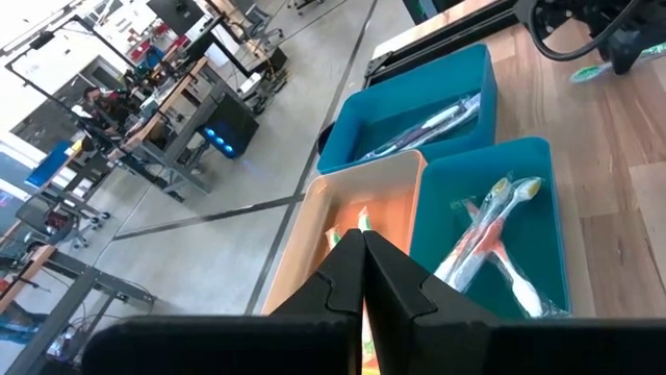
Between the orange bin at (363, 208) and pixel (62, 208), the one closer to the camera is the orange bin at (363, 208).
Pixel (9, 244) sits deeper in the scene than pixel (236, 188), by 1.4 m.
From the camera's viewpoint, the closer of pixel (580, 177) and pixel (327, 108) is pixel (580, 177).
